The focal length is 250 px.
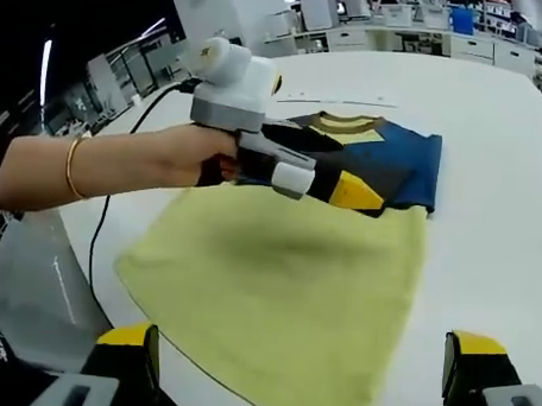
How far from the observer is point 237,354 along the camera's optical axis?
0.610 ft

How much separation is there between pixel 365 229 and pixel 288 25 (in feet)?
8.734

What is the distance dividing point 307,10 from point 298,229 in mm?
2550

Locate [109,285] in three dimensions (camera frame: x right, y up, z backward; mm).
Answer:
(-236, -114, -295)

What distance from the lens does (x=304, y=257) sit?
0.792 ft

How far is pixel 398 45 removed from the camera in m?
3.280

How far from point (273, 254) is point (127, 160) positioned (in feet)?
0.554

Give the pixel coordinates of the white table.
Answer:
[524,208]

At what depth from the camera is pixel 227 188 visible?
370 millimetres

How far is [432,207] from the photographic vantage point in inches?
8.78

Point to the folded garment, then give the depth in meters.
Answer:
(382, 160), 0.308 meters

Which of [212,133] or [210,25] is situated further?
[210,25]

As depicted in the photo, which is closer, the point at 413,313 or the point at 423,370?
the point at 423,370

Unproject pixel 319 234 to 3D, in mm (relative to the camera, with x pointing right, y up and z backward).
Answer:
(50, -33, -257)

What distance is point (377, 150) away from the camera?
1.073ft

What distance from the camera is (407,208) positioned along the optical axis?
0.242 meters

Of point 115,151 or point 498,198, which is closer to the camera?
point 115,151

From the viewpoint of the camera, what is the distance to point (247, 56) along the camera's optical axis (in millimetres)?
172

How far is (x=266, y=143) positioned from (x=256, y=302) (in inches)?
5.61

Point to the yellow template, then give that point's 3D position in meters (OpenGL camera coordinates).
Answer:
(281, 279), at (0.009, -0.073, -0.230)
